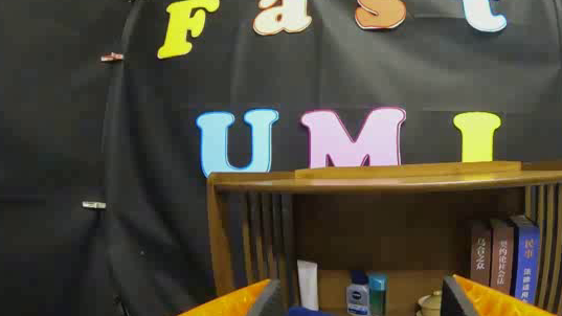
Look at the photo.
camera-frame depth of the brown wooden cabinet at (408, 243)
Approximately 27.9 inches.
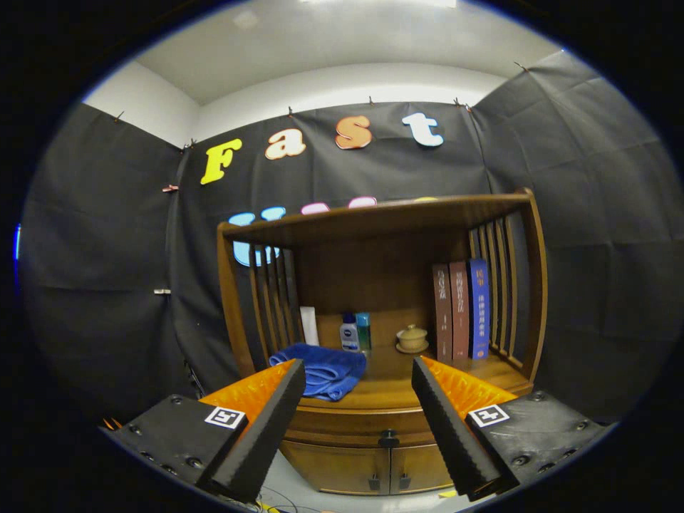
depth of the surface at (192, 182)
Approximately 45.9 inches.
